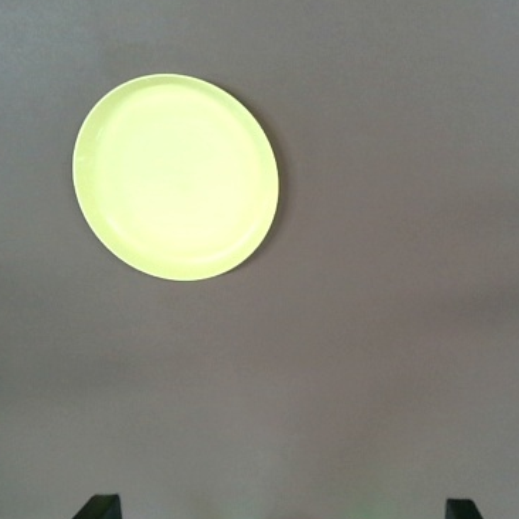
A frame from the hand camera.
- Determine the physical width of the yellow plate. Use a full sentence.
- The yellow plate measures 0.186 meters across.
